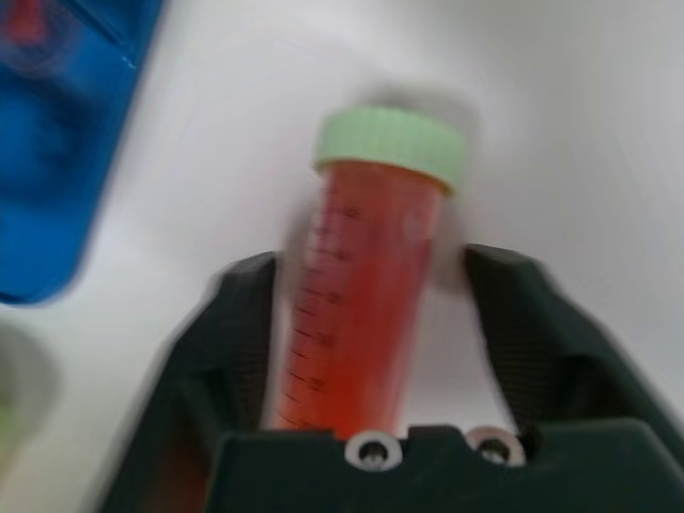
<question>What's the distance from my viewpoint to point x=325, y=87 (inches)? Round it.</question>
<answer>4 in</answer>
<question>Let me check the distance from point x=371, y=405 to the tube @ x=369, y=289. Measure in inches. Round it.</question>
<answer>1 in</answer>
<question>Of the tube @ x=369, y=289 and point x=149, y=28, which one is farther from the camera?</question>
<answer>point x=149, y=28</answer>
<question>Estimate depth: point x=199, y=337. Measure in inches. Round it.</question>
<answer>3 in</answer>
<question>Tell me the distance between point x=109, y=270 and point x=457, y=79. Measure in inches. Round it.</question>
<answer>4 in</answer>
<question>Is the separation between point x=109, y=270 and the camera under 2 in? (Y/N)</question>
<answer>N</answer>
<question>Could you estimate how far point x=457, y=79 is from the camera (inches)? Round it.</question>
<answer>4 in</answer>
